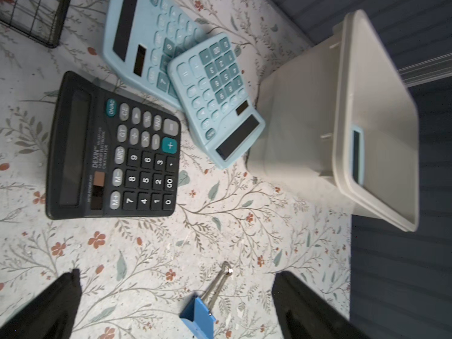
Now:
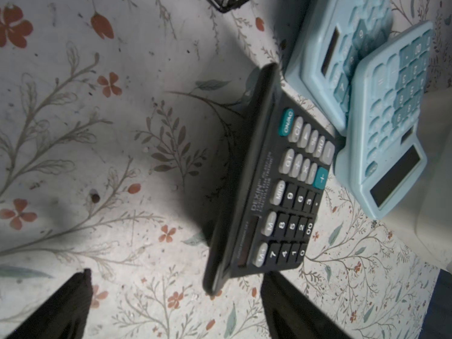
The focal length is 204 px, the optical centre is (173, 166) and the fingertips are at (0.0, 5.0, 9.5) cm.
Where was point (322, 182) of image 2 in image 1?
[171, 148]
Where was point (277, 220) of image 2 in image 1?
[125, 175]
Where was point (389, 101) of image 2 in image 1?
[204, 86]
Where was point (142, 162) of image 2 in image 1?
[8, 148]
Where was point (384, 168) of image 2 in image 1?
[226, 132]
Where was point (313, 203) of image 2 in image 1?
[166, 163]
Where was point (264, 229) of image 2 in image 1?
[112, 181]
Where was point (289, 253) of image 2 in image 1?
[151, 201]
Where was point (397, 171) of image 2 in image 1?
[239, 134]
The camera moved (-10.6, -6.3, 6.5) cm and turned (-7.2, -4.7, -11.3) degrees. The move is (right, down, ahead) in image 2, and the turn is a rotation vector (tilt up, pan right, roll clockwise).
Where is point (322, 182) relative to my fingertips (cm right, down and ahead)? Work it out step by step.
Match in image 1: (171, 148)
Lens distortion: small
Corrected for the turn = (171, 148) rotated by (7.2, 4.7, 11.3) degrees = (194, 123)
Parallax in x = 194 - 322 = -128 px
Pixels from centre = 194 - 173 = 21 px
Depth = (focal length * move right - pixels from centre * move ahead) / parallax = (204 * (-10.6) - 21 * 6.5) / (-128) = (-2162.4 - 136.5) / (-128) = -2298.9 / (-128) = 18.0 cm
Right of the camera = (x - centre x) * depth / focal length = (322 - 173) * 18.0 / 204 = 13.1 cm
Down from the camera = (y - centre y) * depth / focal length = (182 - 166) * 18.0 / 204 = 1.4 cm
Offset = (right, down, depth) - fingertips = (13.1, 1.4, 18.0) - (0.0, 5.0, 9.5) = (13.1, -3.6, 8.5) cm
Between the fingers? no
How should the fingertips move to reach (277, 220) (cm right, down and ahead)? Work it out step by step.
Match in image 1: (125, 175)
Lens distortion: small
Corrected for the turn = (125, 175) rotated by (7.2, 4.7, 11.3) degrees = (144, 142)
Parallax in x = 144 - 277 = -133 px
Pixels from centre = 144 - 173 = -29 px
Depth = (focal length * move right - pixels from centre * move ahead) / parallax = (204 * (-10.6) - (-29) * 6.5) / (-133) = (-2162.4 - (-188.5)) / (-133) = -1973.9 / (-133) = 14.8 cm
Right of the camera ≈ 7.5 cm
Down from the camera ≈ 3.7 cm
Offset = (right, down, depth) - fingertips = (7.5, 3.7, 14.8) - (0.0, 5.0, 9.5) = (7.5, -1.3, 5.3) cm
Between the fingers? no
